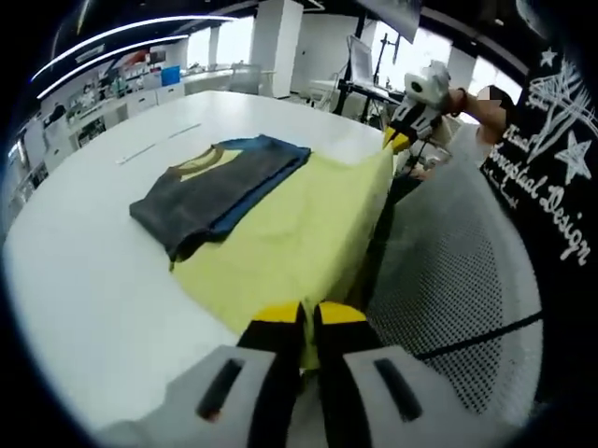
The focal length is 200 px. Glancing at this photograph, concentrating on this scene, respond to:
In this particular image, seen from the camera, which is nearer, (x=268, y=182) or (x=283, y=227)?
(x=283, y=227)

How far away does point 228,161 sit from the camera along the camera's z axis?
0.346 meters

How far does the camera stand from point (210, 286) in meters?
0.182

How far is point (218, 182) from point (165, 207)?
0.318 feet

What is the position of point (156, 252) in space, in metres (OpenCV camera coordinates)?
(-0.192, 0.041, 0.196)

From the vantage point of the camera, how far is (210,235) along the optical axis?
226 mm

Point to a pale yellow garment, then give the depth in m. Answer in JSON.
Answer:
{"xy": [299, 233], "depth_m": 0.247}

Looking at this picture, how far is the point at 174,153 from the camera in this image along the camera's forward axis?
0.364 metres

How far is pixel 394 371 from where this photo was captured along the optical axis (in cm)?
4.7

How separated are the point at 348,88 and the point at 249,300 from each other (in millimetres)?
988

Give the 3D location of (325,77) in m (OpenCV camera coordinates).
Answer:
(0.446, -3.405, 3.805)

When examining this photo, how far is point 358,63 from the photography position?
0.670m

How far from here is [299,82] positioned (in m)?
4.117

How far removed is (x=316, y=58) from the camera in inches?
139.66

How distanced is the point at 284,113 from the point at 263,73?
3.070m

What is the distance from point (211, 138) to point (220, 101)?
0.456 m

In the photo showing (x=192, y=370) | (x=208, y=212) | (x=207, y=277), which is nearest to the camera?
(x=192, y=370)

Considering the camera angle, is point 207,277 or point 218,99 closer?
point 207,277

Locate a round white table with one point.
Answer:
(93, 280)
